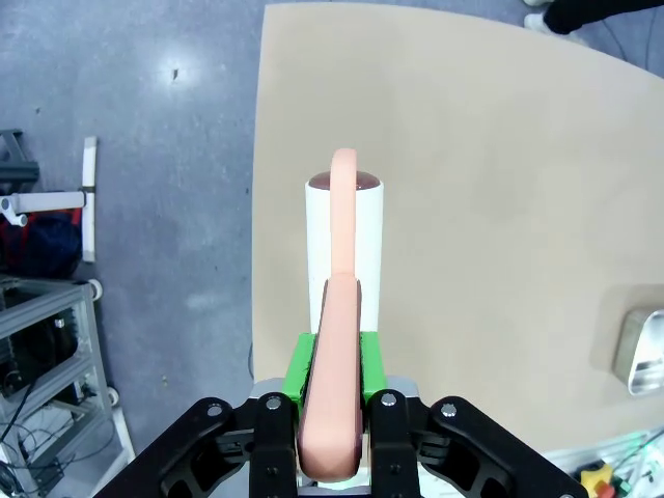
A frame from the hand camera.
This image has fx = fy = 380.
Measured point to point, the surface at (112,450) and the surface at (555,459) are 1.735 m apart.
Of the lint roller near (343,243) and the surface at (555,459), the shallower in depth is the lint roller near (343,243).
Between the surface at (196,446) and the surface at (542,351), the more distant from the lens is the surface at (542,351).
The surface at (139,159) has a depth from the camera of 1.290 m.
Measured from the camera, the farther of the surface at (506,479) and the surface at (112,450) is the surface at (112,450).
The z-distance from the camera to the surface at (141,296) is 1.364 m.
